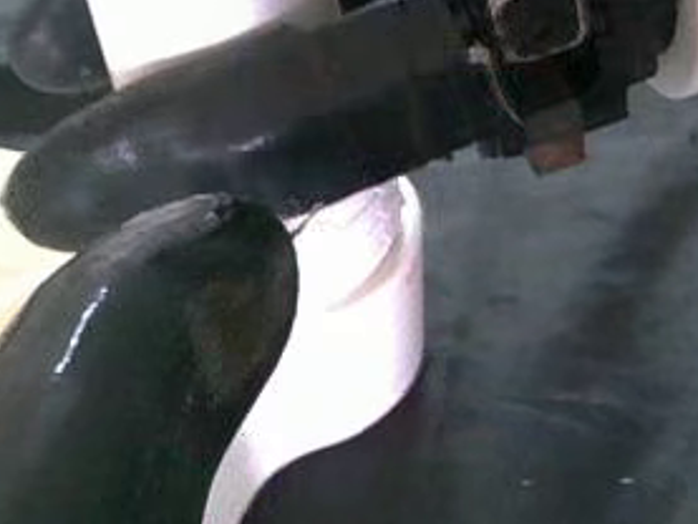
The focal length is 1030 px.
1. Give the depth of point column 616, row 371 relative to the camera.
0.269 metres
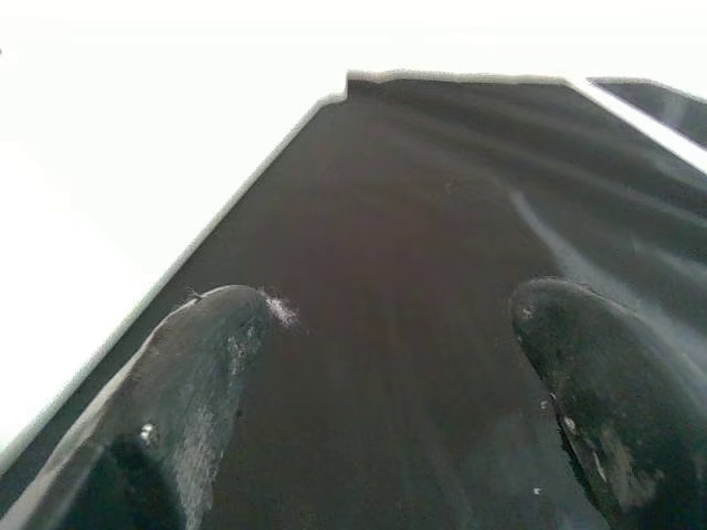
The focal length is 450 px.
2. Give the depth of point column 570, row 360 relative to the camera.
0.078 metres
